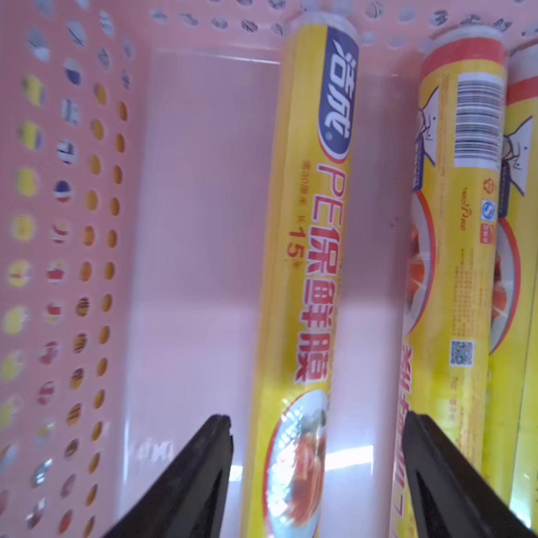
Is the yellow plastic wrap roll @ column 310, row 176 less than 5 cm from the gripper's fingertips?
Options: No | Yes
No
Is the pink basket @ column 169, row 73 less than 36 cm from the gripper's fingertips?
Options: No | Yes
Yes
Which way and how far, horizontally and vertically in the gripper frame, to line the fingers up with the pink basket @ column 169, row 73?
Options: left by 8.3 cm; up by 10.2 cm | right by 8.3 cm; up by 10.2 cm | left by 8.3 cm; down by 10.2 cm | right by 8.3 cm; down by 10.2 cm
left by 8.3 cm; up by 10.2 cm
